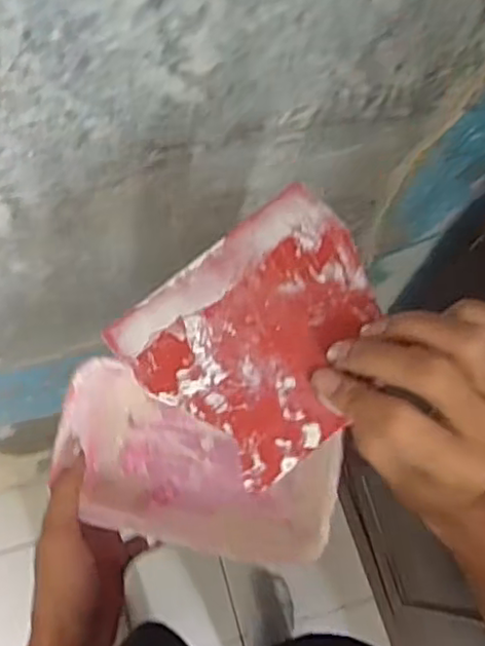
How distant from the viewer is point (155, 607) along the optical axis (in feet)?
4.780

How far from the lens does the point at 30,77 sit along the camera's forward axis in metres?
0.361

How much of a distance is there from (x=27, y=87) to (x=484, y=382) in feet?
0.939

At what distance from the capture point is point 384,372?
285 millimetres

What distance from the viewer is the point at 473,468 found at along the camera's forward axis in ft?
0.935

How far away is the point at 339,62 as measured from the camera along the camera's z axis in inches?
17.31

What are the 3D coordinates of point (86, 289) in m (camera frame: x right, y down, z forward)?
(-0.153, -0.033, 0.631)

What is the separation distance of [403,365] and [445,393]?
0.020 m

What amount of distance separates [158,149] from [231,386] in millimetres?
219

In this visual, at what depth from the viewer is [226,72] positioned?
41.3cm

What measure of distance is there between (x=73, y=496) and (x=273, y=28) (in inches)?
12.50

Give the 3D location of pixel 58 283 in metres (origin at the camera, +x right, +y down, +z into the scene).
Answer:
(-0.173, -0.037, 0.604)

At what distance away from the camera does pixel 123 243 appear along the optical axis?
22.55 inches

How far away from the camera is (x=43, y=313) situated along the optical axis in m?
0.662

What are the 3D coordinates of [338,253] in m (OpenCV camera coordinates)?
(0.045, -0.035, 0.327)

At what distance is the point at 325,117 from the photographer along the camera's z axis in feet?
1.618
